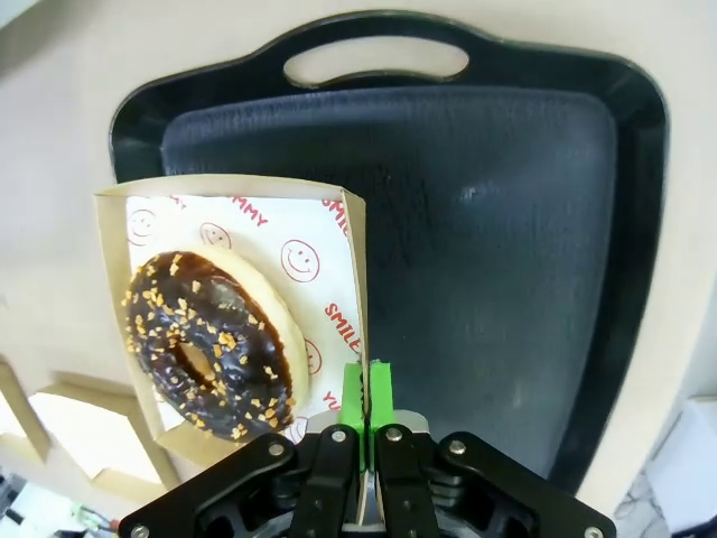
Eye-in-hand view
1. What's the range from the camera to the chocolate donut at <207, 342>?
145 millimeters
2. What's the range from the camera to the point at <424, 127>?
185 millimeters
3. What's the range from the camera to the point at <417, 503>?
75 millimeters
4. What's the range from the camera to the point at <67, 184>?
219 millimeters
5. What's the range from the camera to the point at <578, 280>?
207 millimeters
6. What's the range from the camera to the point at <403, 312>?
226 millimeters
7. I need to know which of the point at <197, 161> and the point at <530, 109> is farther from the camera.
the point at <197, 161>
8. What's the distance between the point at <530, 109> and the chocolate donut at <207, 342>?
178 millimeters
